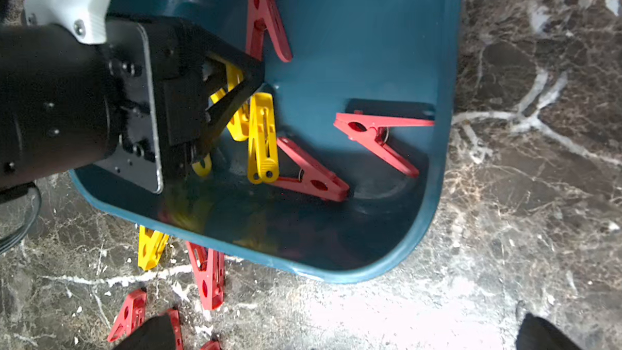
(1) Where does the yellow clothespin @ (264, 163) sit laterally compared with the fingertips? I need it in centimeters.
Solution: Left by 5 cm.
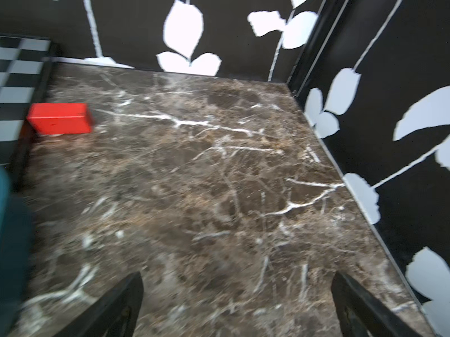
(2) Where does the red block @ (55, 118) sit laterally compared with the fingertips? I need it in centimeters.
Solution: Left by 24 cm.
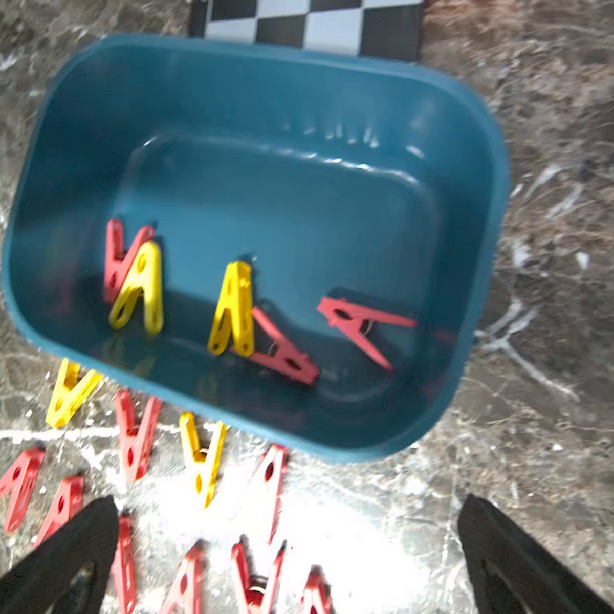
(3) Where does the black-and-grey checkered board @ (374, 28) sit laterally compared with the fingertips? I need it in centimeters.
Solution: Right by 5 cm.
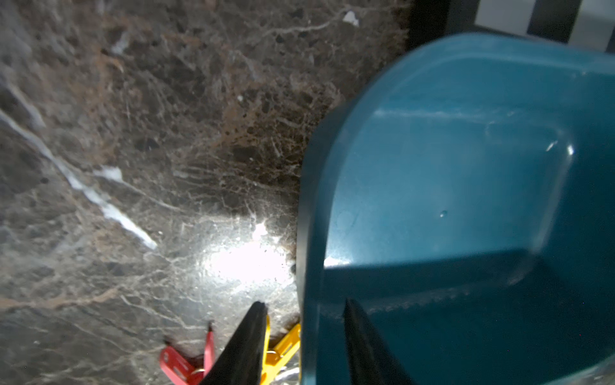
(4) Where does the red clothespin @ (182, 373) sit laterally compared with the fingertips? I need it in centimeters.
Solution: Left by 8 cm.
